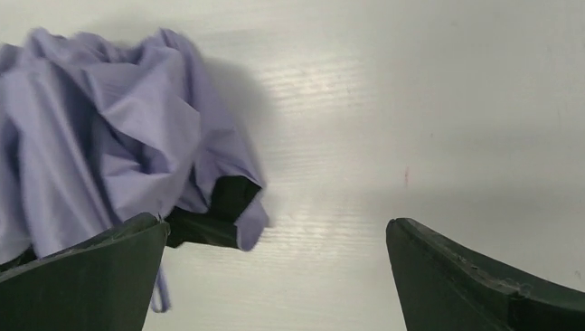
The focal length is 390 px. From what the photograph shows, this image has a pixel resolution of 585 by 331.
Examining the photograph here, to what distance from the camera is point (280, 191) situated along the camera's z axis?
1.054ft

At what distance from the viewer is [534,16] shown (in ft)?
0.895

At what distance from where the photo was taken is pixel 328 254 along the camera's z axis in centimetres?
32.0

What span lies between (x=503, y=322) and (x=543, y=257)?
0.260m

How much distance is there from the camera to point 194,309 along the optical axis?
35.0cm

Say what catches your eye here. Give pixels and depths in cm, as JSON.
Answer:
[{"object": "umbrella", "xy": [72, 146], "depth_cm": 21.0}]

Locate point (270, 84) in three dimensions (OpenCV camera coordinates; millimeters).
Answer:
(-18, -65, 313)

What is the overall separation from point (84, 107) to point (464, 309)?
0.219m

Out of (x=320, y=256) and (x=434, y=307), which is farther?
(x=320, y=256)

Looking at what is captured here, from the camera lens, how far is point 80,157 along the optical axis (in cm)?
21.2

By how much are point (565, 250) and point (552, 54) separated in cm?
13.9

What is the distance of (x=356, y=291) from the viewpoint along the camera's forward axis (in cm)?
31.8

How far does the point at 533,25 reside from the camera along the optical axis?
273 mm

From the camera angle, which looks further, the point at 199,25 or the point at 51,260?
the point at 199,25

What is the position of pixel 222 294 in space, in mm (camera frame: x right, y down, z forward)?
(-62, 115, 343)

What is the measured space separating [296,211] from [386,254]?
80mm

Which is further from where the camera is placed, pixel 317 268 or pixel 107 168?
pixel 317 268

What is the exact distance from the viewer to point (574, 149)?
0.908ft
